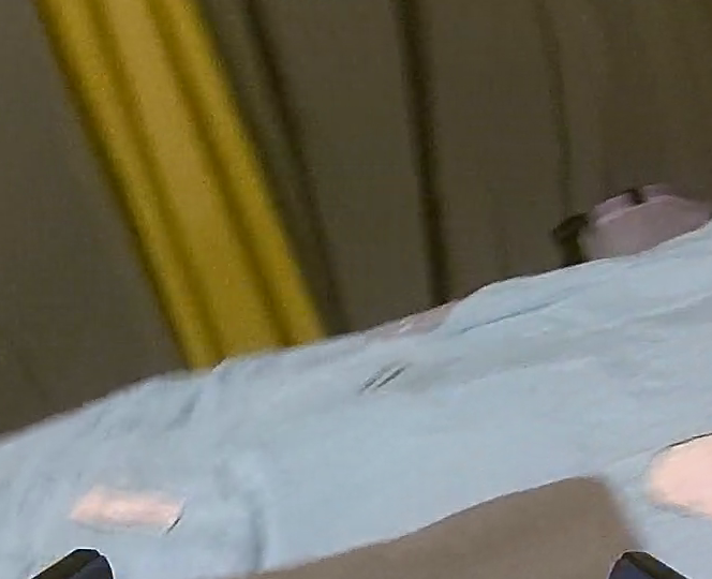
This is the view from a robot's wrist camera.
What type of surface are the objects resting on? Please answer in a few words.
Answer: A light blue cloth
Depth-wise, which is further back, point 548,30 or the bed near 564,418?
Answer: point 548,30
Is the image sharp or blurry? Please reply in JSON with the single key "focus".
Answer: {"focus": "blurry"}
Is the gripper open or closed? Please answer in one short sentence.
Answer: The gripper is open.
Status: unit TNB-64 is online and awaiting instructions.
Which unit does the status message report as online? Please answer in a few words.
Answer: Unit TNB-64
